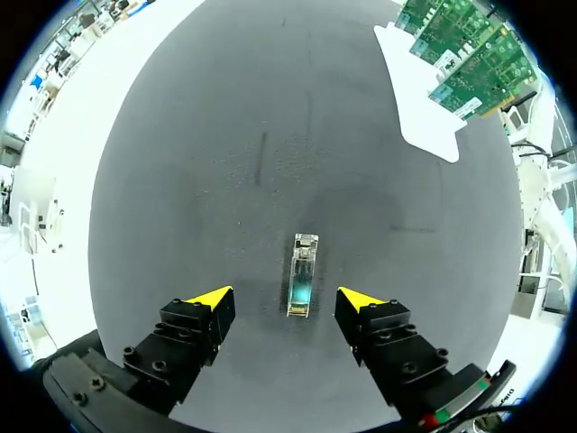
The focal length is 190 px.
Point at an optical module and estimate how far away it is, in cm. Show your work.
Position in the image: (303, 276)
Edges: (289, 274), (312, 276)
Apparent size = √((312 − 289)² + (276 − 274)²) = 23 px
Physical size ≈ 1.5 cm
Depth = focal length × physical size ÷ apparent size = 190 × 1.5 ÷ 23 = 12.4 cm
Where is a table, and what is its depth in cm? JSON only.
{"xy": [226, 135], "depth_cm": 13.0}
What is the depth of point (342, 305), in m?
0.099
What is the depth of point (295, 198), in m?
0.128
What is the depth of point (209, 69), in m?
0.135
